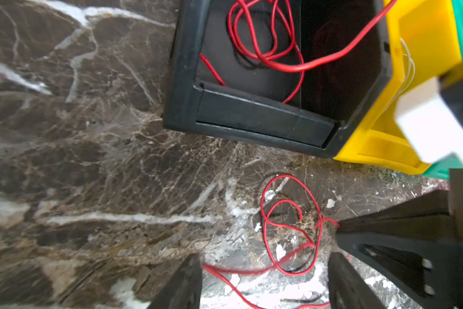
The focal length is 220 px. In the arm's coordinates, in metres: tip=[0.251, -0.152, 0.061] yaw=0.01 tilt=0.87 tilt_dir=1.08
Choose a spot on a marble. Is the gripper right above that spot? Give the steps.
Marble: at (93, 195)
Going straight down, the gripper lands at: (223, 246)
Error right in the image ≈ -0.073 m
Error up in the image ≈ 0.030 m
Image right, in the arm's axes = (cos(yaw), sin(yaw)) = (cos(0.01), sin(0.01)) = (1.000, 0.010)
Image up, in the arm's axes = (-sin(yaw), cos(yaw)) = (-0.010, 1.000)
Move = error right × image right + error up × image up = -0.073 × (1.000, 0.010) + 0.030 × (-0.010, 1.000) = (-0.073, 0.029) m
Goal = tip + move = (0.251, -0.152) + (-0.073, 0.029) = (0.178, -0.123) m
Distance to move = √((-0.073)² + 0.029²) = 0.079 m
Lined up (within 0.02 m)? 0.079 ≥ 0.02, so no
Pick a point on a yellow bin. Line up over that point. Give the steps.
Yellow bin: at (420, 18)
Going straight down, the gripper lands at: (223, 246)
Error right in the image ≈ 0.185 m
Error up in the image ≈ 0.202 m
Image right, in the arm's axes = (cos(yaw), sin(yaw)) = (cos(0.01), sin(0.01)) = (1.000, 0.010)
Image up, in the arm's axes = (-sin(yaw), cos(yaw)) = (-0.010, 1.000)
Move = error right × image right + error up × image up = 0.185 × (1.000, 0.010) + 0.202 × (-0.010, 1.000) = (0.183, 0.204) m
Goal = tip + move = (0.251, -0.152) + (0.183, 0.204) = (0.434, 0.052) m
Distance to move = √(0.183² + 0.204²) = 0.274 m
Already lined up (within 0.02 m)? 0.274 ≥ 0.02, so no
